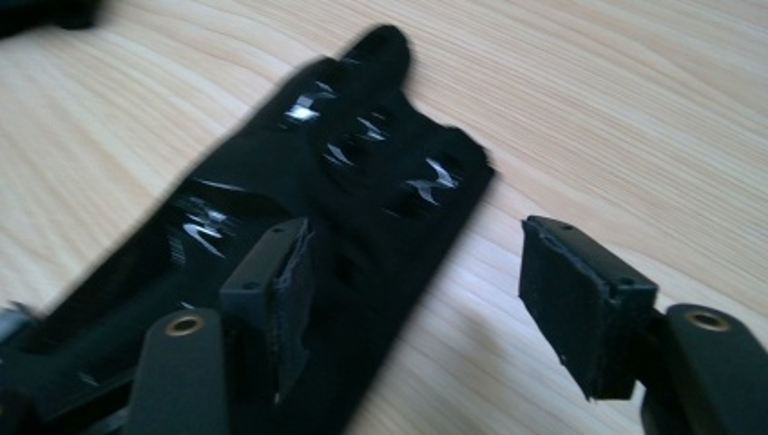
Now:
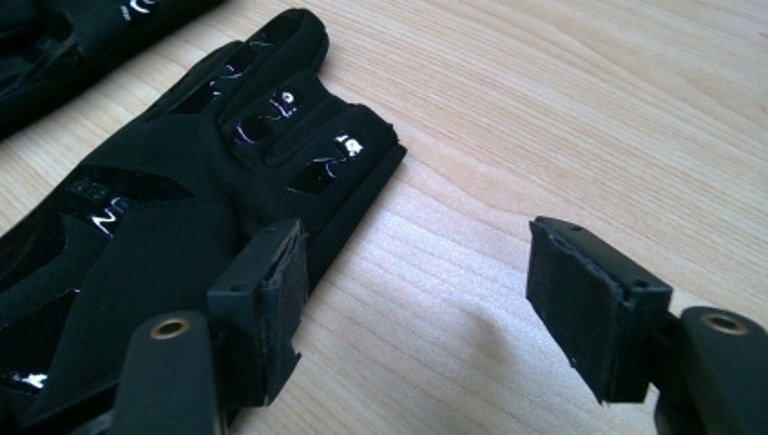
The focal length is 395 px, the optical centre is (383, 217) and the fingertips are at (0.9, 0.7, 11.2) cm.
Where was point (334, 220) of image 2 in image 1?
[428, 244]
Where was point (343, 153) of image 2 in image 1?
[435, 175]
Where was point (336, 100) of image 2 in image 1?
[425, 120]
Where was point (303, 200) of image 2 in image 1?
[398, 223]
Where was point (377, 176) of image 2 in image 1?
[469, 200]
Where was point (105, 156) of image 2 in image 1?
[207, 172]
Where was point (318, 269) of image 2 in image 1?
[412, 292]
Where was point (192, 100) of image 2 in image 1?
[286, 116]
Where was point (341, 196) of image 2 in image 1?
[434, 220]
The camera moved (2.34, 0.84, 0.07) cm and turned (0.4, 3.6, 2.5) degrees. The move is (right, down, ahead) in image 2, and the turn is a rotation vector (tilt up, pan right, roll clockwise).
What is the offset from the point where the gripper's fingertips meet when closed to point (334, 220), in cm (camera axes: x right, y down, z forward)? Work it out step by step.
In image 1: (428, 244)
Lens distortion: small
With the camera's turn undone = (428, 244) rotated by (-0.4, -3.6, -2.5) degrees = (404, 245)
Shift in x = 404 - 334 = 70 px
Pixels from centre = 404 - 383 = 21 px
Depth = (focal length * move right - pixels from centre * move ahead) / shift = (395 * 2.34 - 21 * 0.07) / 70 = (924.3 - 1.47) / 70 = 922.83 / 70 = 13.2 cm
Right of the camera = (x - centre x) * depth / focal length = (334 - 383) * 13.2 / 395 = -1.6 cm
Down from the camera = (y - centre y) * depth / focal length = (220 - 217) * 13.2 / 395 = 0.1 cm
From the fingertips = (right, down, depth) - fingertips = (-1.6, 0.1, 13.2) - (0.9, 0.7, 11.2) = (-2.5, -0.6, 2.0) cm
Between the fingers? no
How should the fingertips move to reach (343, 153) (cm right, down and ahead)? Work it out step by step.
In image 1: (435, 175)
Lens distortion: small
With the camera's turn undone = (435, 175) rotated by (-0.4, -3.6, -2.5) degrees = (408, 176)
Shift in x = 408 - 343 = 65 px
Pixels from centre = 408 - 383 = 25 px
Depth = (focal length * move right - pixels from centre * move ahead) / shift = (395 * 2.34 - 25 * 0.07) / 65 = (924.3 - 1.75) / 65 = 922.55 / 65 = 14.2 cm
Right of the camera = (x - centre x) * depth / focal length = (343 - 383) * 14.2 / 395 = -1.4 cm
Down from the camera = (y - centre y) * depth / focal length = (153 - 217) * 14.2 / 395 = -2.3 cm
From the fingertips = (right, down, depth) - fingertips = (-1.4, -2.3, 14.2) - (0.9, 0.7, 11.2) = (-2.3, -3.0, 3.0) cm
Between the fingers? no
